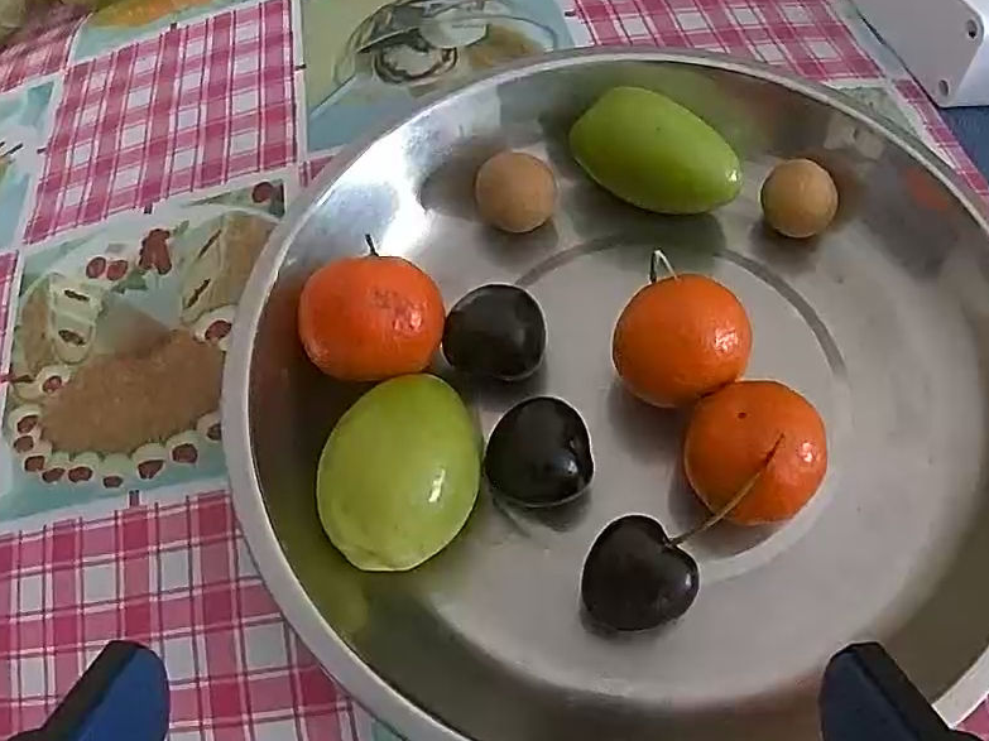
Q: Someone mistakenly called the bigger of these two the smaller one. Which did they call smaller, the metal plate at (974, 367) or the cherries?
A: the metal plate
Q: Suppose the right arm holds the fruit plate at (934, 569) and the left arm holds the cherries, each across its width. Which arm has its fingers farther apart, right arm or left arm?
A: right arm
